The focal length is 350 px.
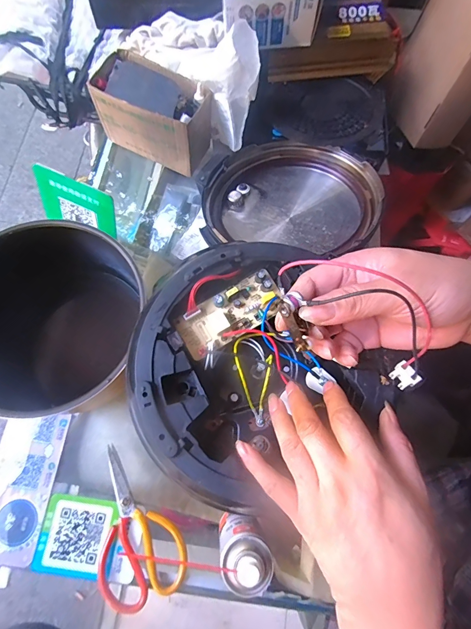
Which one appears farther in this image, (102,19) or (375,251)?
(102,19)

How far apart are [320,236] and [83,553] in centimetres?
53.9

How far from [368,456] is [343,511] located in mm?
41

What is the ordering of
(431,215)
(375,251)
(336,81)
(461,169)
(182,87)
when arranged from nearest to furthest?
(375,251), (182,87), (336,81), (461,169), (431,215)

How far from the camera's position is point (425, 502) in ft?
0.81

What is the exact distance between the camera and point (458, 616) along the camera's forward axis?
0.923 feet

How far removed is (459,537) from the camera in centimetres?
34.2

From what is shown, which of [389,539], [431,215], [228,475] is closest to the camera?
[389,539]

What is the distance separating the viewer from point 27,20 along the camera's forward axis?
1091mm

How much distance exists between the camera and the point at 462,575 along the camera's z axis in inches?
11.65

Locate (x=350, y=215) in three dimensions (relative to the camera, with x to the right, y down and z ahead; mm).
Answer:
(178, -153, 534)

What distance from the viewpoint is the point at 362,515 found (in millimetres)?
230

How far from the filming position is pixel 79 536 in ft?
1.46

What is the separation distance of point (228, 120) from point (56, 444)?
554mm

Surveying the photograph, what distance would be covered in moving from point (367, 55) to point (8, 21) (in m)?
1.16

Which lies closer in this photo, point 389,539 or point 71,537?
point 389,539

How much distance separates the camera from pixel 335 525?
0.780 feet

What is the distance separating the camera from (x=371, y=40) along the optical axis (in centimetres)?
57.5

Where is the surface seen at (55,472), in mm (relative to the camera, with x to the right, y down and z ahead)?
(-244, 214, 467)

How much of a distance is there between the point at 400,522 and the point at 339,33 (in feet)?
2.29

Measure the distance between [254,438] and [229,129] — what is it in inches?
19.19

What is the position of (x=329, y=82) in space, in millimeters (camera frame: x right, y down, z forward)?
(172, -424, 630)

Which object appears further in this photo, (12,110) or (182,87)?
(12,110)
